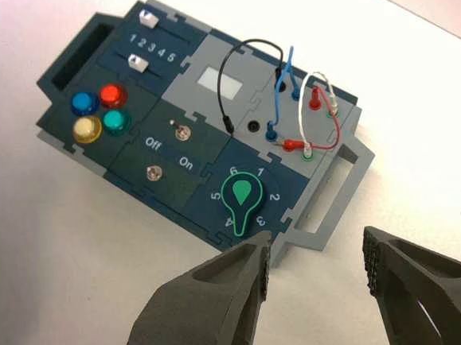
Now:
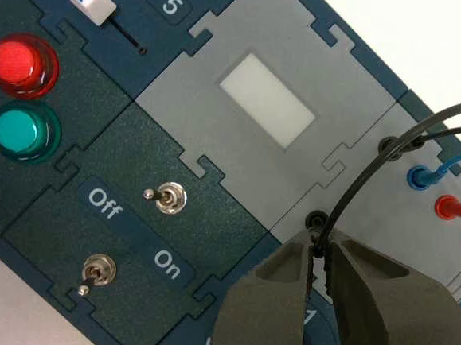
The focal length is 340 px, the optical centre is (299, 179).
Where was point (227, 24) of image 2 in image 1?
[195, 58]
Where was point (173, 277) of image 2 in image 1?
[190, 168]
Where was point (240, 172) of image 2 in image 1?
[213, 114]
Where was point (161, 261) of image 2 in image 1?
[182, 162]
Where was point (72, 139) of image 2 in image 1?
[135, 119]
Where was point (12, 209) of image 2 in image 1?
[112, 156]
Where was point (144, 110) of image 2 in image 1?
[165, 100]
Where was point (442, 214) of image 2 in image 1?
[313, 108]
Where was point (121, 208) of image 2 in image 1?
[161, 143]
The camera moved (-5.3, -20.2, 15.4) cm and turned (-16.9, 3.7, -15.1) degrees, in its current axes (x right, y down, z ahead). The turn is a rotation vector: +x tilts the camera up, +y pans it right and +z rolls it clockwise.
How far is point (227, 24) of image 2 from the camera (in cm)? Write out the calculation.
In image 1: (195, 58)
Lens distortion: small
Corrected for the turn = (195, 58) rotated by (16.9, -3.7, 15.1) degrees = (206, -109)
Shift in y = -109 - 24 = -133 px
Pixels from centre = -109 - 179 = -288 px
Depth = (focal length × move down - pixels from centre × move ahead) / shift = (340 × (-20.2) - (-288) × 15.4) / (-133) = (-6868 - (-4435.2)) / (-133) = -2432.8 / (-133) = 18.3 cm
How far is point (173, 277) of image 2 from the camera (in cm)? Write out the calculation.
In image 1: (190, 168)
Lens distortion: small
Corrected for the turn = (190, 168) rotated by (16.9, -3.7, 15.1) degrees = (178, 28)
Shift in y = 28 - 277 = -249 px
Pixels from centre = 28 - 179 = -151 px
Depth = (focal length × move down - pixels from centre × move ahead) / shift = (340 × (-20.2) - (-151) × 15.4) / (-249) = (-6868 - (-2325.4)) / (-249) = -4542.6 / (-249) = 18.2 cm
